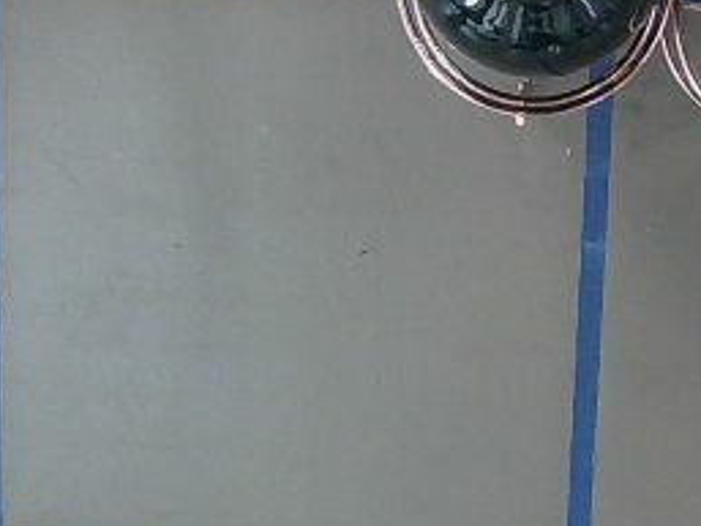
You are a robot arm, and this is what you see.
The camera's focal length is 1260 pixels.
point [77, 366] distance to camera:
0.545 meters
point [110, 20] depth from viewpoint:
0.515 meters
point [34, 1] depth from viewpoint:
0.518 meters
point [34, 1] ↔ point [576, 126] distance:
0.219 meters
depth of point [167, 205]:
0.526 meters
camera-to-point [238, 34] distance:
0.507 meters
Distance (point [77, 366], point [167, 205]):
0.077 meters
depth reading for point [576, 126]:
0.492 meters
